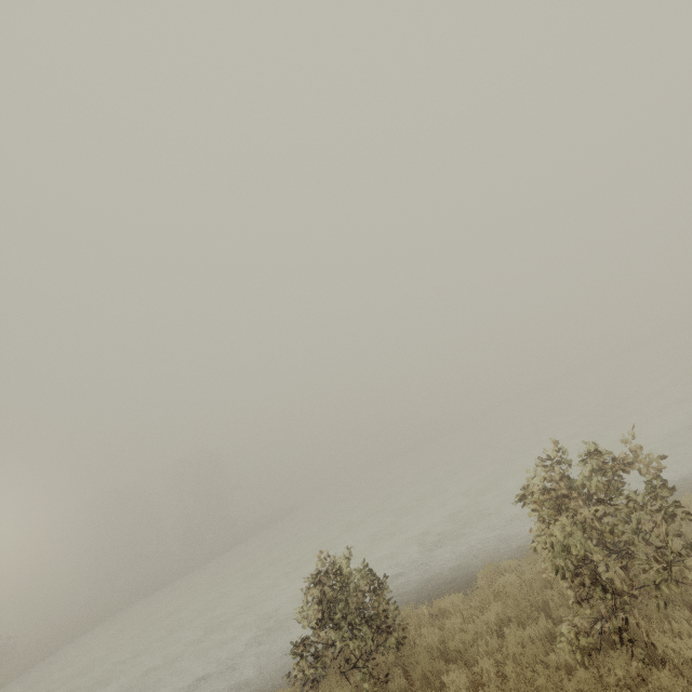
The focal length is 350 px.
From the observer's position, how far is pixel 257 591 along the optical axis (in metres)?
19.3

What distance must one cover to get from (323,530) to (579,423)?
21.2m

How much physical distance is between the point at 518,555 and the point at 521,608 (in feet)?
11.6

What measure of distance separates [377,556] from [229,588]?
1343 centimetres

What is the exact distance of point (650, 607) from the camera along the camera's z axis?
5395mm

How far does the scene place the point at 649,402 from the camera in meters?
21.6

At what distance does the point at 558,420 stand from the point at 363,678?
95.7 ft

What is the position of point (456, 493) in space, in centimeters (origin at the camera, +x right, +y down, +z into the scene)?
(665, 886, 2077)

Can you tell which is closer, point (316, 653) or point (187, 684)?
point (316, 653)

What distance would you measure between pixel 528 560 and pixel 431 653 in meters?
3.38

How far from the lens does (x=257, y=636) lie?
13.1m

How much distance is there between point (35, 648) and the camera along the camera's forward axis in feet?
102

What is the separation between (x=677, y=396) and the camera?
1984 cm

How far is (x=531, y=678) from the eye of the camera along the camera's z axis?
5.31 meters

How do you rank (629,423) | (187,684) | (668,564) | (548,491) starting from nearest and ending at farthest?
(668,564), (548,491), (187,684), (629,423)

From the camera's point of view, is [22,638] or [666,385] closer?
[666,385]

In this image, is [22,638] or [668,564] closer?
[668,564]

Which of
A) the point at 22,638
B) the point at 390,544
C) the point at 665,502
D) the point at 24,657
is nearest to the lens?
the point at 665,502

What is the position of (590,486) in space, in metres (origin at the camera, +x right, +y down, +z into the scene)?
(4.08, 2.33, 5.76)

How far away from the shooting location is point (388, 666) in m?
7.23
